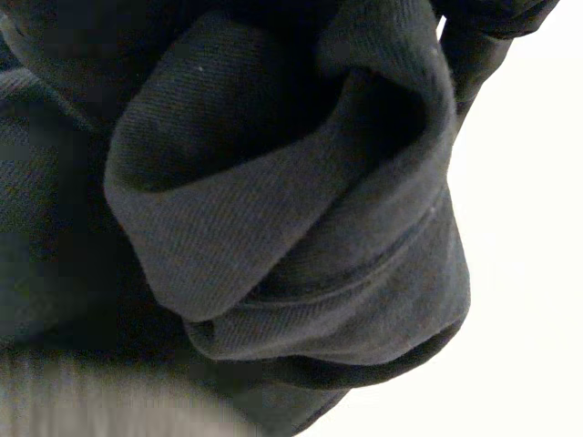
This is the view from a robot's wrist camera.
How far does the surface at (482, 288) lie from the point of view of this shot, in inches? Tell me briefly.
In camera coordinates, the surface at (482, 288) has a depth of 14.3 in.
